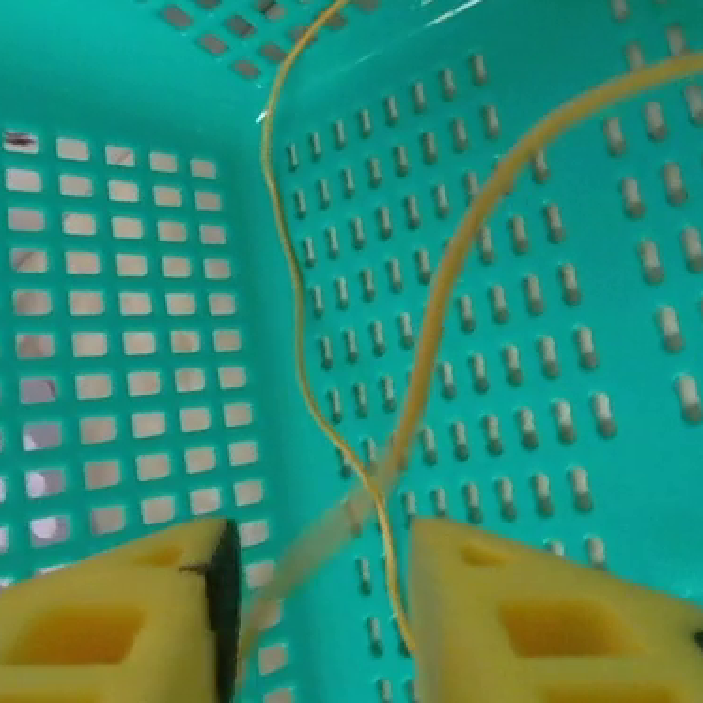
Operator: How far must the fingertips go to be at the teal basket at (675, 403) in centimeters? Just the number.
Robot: 9.7
